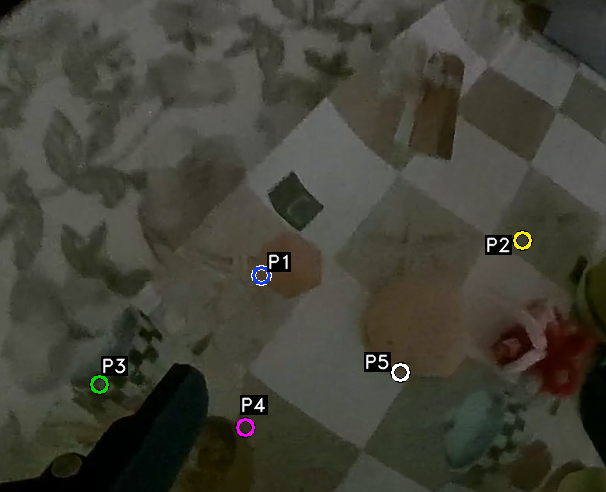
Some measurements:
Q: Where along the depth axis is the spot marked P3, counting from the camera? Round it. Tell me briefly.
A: 18 cm, roughly.
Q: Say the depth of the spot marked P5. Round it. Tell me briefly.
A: 21 cm.
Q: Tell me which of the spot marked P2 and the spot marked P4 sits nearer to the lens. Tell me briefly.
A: Going with the spot marked P4.
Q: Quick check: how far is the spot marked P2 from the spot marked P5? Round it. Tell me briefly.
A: Best guess: 11 cm.
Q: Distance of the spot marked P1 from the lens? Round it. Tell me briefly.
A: Depth: 22 cm.
